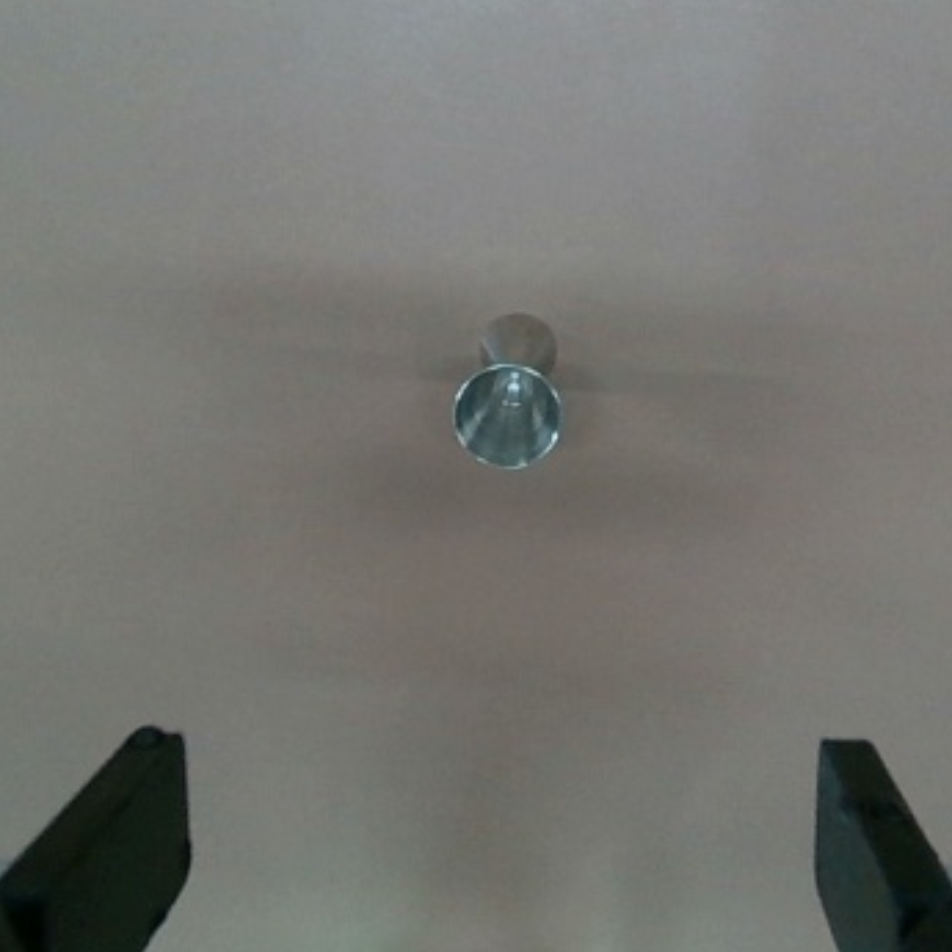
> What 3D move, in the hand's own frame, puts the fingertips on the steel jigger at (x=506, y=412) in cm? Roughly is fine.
left 2 cm / up 1 cm / forward 32 cm
